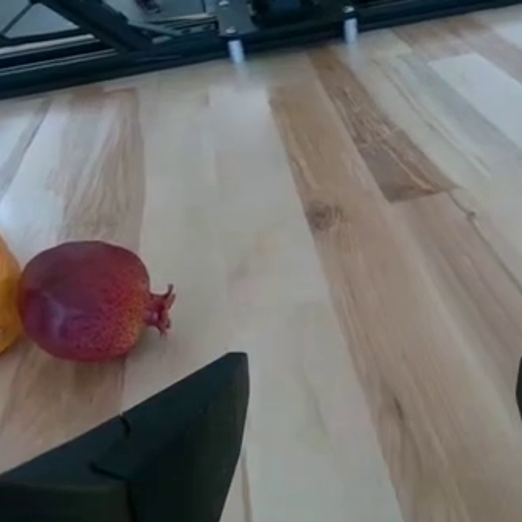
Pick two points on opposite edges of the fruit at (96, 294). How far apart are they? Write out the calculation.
Actual size: about 4.5 cm
Edge pixels: (96, 241), (96, 359)
Size in pixels = 359 - 241 = 118 px
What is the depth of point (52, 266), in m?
0.185
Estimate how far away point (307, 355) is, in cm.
19.8
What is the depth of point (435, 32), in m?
0.458
